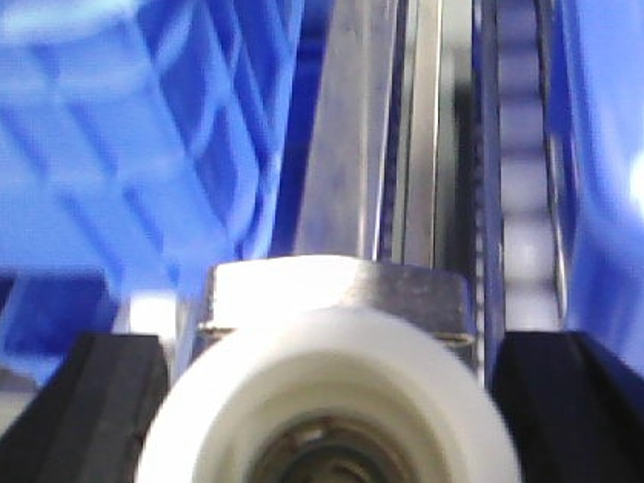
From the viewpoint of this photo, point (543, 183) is 37.1 centimetres away.
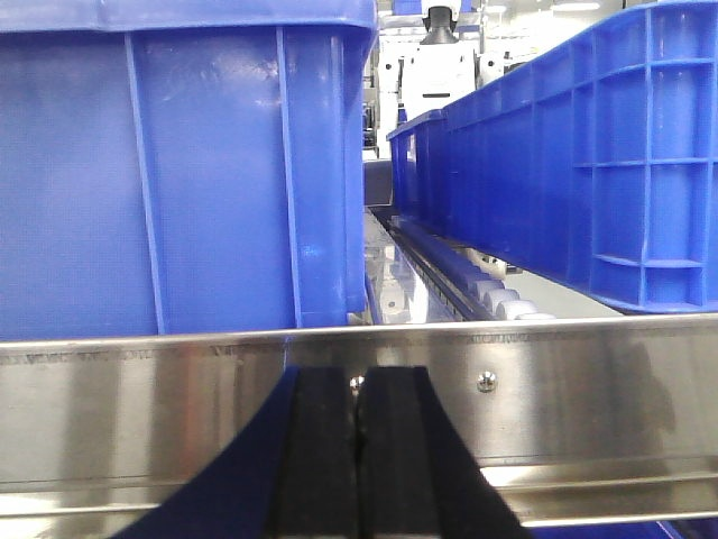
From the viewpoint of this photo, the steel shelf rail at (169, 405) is 27.1 centimetres away.
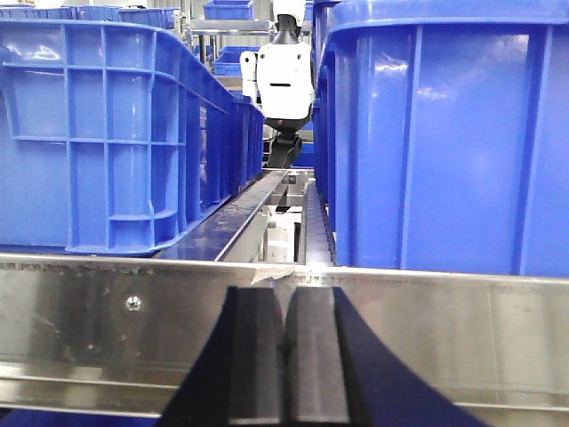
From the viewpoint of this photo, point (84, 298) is 24.9 centimetres away.
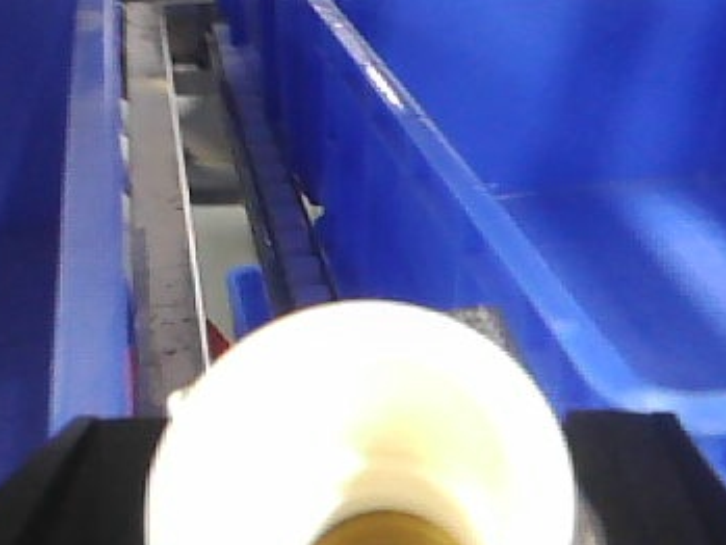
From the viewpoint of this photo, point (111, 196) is 35.6 centimetres away.
